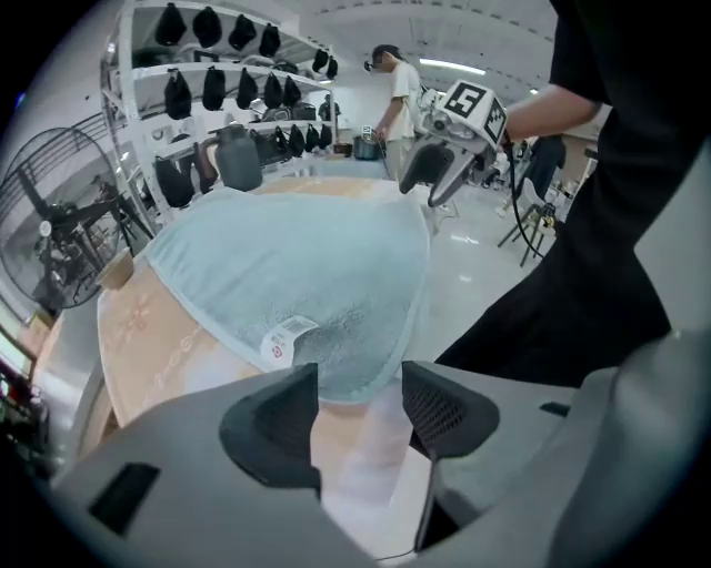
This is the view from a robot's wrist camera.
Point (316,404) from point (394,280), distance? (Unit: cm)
12.9 centimeters
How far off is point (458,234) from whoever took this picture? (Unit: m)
1.699 meters
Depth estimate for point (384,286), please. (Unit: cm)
16.3 centimeters
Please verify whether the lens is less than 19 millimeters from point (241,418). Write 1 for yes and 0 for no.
0
